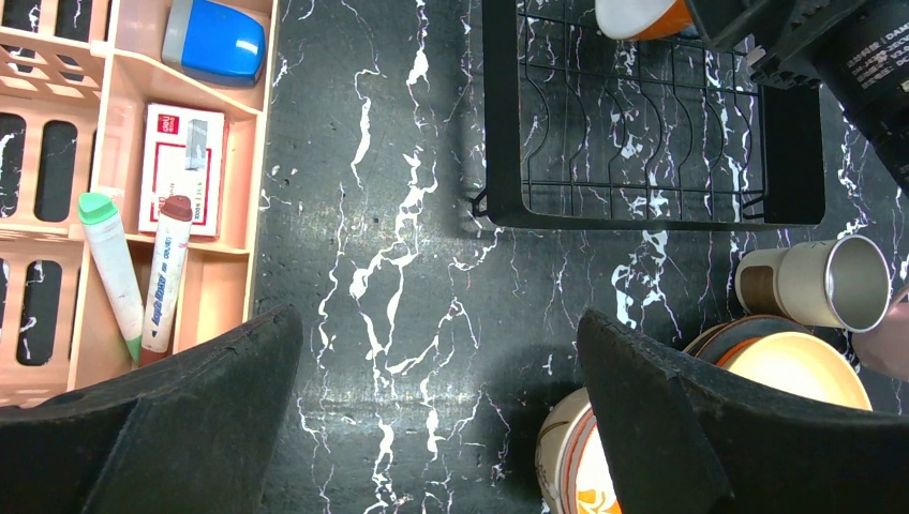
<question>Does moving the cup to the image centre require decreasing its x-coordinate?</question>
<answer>yes</answer>
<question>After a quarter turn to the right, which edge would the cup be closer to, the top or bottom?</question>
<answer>bottom</answer>
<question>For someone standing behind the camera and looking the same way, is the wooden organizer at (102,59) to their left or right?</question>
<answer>left</answer>
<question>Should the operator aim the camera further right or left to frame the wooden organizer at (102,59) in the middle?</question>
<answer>left</answer>
